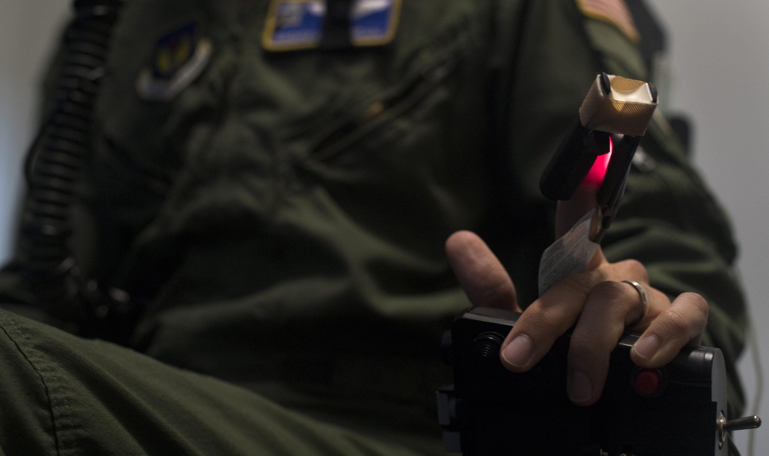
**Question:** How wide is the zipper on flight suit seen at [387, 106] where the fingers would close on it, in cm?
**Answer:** Edge to edge, the zipper on flight suit seen at [387, 106] spans 1.3 cm.

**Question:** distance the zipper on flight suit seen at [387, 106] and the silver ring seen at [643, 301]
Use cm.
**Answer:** Between the zipper on flight suit seen at [387, 106] and the silver ring seen at [643, 301], the distance is 27.3 cm.

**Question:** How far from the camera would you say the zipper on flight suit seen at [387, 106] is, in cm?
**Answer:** Relative to the camera, the zipper on flight suit seen at [387, 106] sits at a depth of 56.8 cm.

